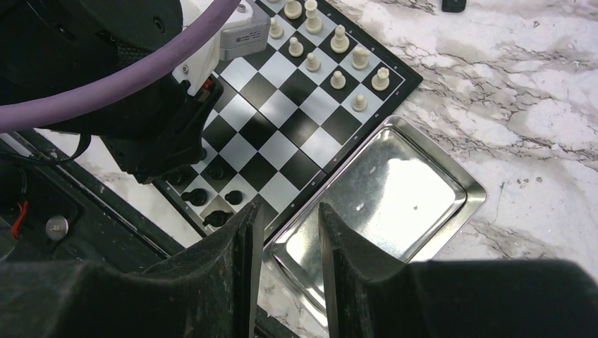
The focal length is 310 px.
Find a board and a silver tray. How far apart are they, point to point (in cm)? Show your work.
Board: pixel (285, 126), depth ~ 32.9 cm
Silver tray: pixel (405, 196), depth ~ 31.7 cm
Difference in the image plane ~ 14.6 cm
Depth difference = 32.9 - 31.7 = 1.2 cm
Total distance = sqrt(difference in the image plane**2 + depth difference**2) = sqrt(14.6**2 + 1.2**2) = 14.6 cm
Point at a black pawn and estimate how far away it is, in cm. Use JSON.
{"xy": [233, 197], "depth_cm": 32.5}
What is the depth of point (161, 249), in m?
0.35
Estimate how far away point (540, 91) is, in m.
0.31
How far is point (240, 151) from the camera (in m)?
0.33
